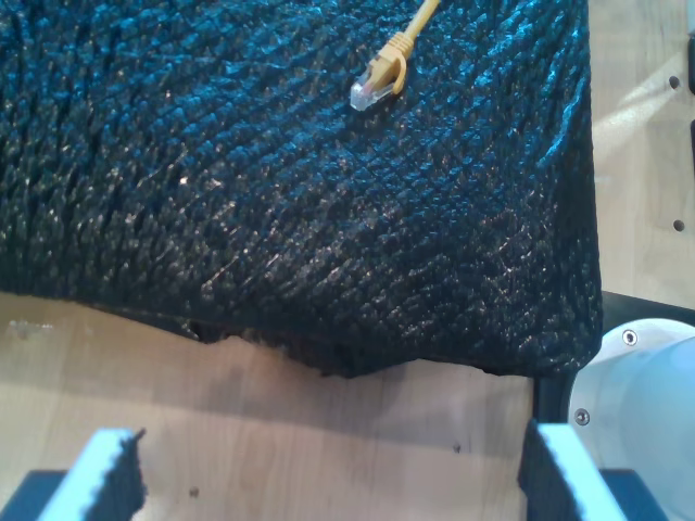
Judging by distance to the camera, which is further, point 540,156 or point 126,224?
point 540,156

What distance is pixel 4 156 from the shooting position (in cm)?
23.9

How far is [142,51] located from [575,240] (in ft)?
0.62

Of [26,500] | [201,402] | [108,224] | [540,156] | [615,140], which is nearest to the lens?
[26,500]

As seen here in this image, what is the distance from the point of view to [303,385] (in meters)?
0.33

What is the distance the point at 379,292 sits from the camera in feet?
0.81

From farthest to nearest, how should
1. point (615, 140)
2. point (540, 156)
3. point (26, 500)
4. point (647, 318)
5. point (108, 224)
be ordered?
point (615, 140), point (647, 318), point (540, 156), point (108, 224), point (26, 500)

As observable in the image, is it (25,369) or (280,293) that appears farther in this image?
(25,369)

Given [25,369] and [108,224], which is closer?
[108,224]

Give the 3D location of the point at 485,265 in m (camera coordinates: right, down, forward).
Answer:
(0.053, 0.000, 0.258)

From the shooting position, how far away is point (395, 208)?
0.846 feet

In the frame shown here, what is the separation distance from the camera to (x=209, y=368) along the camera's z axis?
0.32 m

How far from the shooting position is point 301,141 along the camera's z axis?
0.861 ft

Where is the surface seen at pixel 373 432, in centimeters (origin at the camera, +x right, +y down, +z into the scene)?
(1.2, 8.4, 33.3)

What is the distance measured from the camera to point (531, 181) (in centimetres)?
28.0

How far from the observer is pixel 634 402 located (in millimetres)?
332

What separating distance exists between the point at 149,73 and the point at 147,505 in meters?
0.19

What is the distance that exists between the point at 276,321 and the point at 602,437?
0.19 m

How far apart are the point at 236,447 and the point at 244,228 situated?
0.12 metres

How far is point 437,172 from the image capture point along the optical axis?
0.884ft

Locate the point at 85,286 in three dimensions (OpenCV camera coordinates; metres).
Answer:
(-0.094, 0.007, 0.238)

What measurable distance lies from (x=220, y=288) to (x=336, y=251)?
0.146 ft

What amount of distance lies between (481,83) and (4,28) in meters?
0.20
